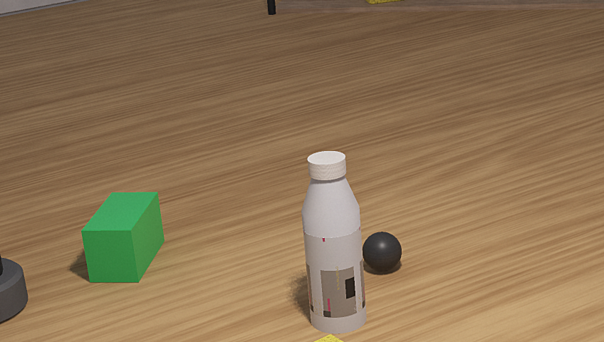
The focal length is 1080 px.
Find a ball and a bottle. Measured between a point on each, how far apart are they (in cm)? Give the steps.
Ball: pixel (382, 251), depth ≈ 95.8 cm
Bottle: pixel (332, 246), depth ≈ 85.3 cm
Difference across the image ≈ 4.8 cm
Depth difference = 95.8 − 85.3 = 10.5 cm
Total distance = √(difference across the image² + depth difference²) = √(4.8² + 10.5²) = 11.5 cm
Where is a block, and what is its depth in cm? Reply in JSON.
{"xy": [123, 237], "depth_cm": 98.1}
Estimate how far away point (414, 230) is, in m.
1.05
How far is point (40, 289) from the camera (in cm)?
100.0
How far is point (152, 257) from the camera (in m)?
1.04
